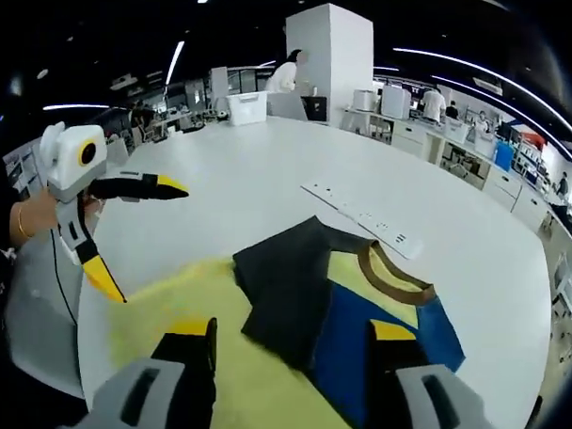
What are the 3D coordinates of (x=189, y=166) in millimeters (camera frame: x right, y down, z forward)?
(-347, -180, 643)

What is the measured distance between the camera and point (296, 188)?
0.46 meters

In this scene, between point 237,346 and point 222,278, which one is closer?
point 237,346

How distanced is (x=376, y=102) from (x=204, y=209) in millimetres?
2538

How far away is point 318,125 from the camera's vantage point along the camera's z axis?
112.2cm

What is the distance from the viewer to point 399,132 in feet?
5.91

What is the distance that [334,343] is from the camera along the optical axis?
174 mm

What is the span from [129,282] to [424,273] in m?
0.48

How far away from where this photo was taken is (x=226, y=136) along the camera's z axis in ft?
3.19

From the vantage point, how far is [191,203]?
0.43 m

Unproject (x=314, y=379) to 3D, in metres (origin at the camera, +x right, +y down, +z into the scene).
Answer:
(0.028, 0.161, 0.144)

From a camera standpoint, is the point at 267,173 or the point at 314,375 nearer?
the point at 314,375

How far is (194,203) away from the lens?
16.82 inches

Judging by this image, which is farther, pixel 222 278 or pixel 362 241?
pixel 362 241

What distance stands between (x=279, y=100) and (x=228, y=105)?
75.0 cm

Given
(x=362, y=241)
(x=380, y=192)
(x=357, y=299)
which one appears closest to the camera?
(x=357, y=299)

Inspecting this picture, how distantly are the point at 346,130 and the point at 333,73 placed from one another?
34.12 inches

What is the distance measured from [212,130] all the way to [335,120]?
6.397 feet

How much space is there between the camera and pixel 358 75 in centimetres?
232.8

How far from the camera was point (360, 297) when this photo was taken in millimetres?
219

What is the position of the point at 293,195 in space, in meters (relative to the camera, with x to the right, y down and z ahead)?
(0.018, -0.042, 0.434)

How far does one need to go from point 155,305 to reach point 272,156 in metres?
0.56

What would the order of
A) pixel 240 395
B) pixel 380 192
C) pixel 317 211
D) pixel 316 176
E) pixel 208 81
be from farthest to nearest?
pixel 208 81 → pixel 316 176 → pixel 380 192 → pixel 317 211 → pixel 240 395
